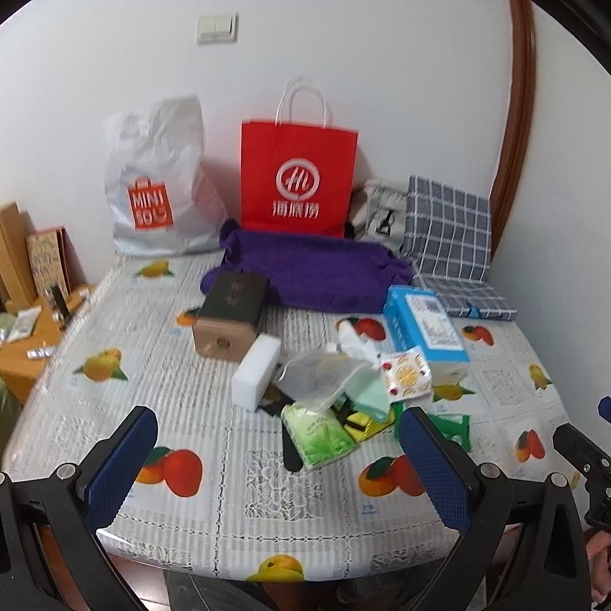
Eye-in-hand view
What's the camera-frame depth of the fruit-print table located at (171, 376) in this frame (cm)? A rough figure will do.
35 cm
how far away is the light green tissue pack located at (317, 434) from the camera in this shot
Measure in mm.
273 mm
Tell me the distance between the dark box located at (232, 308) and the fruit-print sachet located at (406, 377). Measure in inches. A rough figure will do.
9 in
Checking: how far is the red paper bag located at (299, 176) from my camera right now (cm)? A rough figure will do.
52 cm
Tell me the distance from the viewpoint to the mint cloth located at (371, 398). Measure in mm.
304 mm
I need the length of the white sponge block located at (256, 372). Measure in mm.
92 mm
